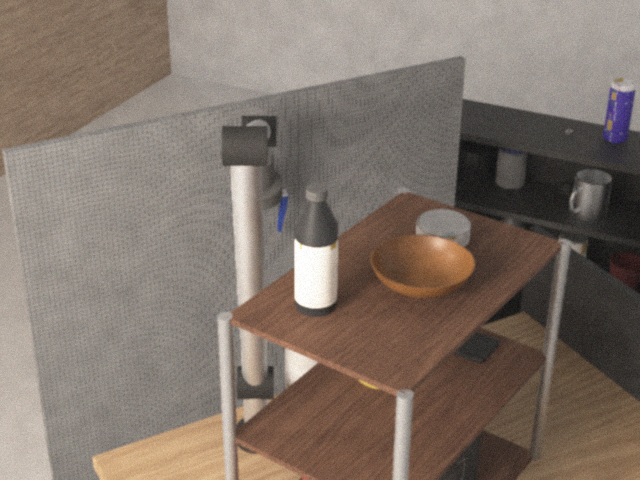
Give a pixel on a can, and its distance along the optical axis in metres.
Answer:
[444,225], 1.715 metres

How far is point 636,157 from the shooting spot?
2.654m

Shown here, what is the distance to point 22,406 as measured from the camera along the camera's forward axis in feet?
11.020

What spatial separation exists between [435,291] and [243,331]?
1.310 ft

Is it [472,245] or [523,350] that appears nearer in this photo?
[472,245]

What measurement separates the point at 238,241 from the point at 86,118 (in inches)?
144.44

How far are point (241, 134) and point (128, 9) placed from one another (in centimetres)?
393.3

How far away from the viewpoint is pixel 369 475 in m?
1.587

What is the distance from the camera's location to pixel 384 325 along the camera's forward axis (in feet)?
5.041

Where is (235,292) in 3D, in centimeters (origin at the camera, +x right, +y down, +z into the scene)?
(-18.1, 11.2, 234.1)

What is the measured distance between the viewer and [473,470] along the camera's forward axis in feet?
6.125

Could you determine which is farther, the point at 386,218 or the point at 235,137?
the point at 386,218

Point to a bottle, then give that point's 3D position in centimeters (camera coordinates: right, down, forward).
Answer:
(316, 255), at (-0.5, 2.1, 150.3)

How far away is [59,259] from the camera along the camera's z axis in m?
2.091

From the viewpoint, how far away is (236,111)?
84.24 inches

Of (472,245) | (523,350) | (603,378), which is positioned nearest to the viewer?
(472,245)

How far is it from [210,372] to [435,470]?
2.976 ft

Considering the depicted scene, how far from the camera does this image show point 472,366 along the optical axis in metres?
1.818

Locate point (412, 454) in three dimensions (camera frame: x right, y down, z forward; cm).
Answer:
(13.7, 31.9, 162.8)
